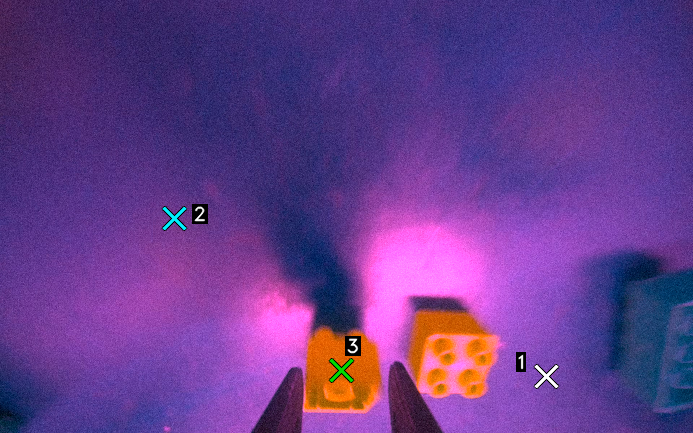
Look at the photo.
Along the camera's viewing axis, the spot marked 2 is 0.109 meters out.
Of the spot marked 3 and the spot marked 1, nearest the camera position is the spot marked 3.
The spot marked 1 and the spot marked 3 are 0.132 meters apart.
